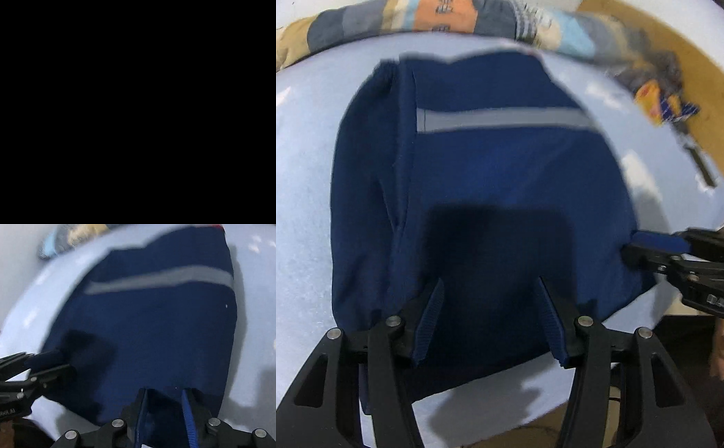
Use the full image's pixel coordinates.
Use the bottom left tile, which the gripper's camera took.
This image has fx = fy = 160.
Is the surface at (115, 299) nearer the camera than the surface at (32, 406) is?
yes
Find the depth of the surface at (265, 363). [meters] No need to be exact.
Around 0.14 m.
Ranking the surface at (75, 331) and the surface at (91, 232) by distance from the camera, which comes out farther?
The surface at (91, 232) is more distant.
If I'm looking through this camera, how far away is the surface at (254, 306), in meters? No need to be exact.
0.18 m from the camera.
From the camera, how far is the surface at (253, 296), in meters? No need to be exact.
It's roughly 0.19 m from the lens.
Can you measure the surface at (115, 299) to the surface at (91, 232), in meters? No need to be exact.
Estimated: 0.69 m.
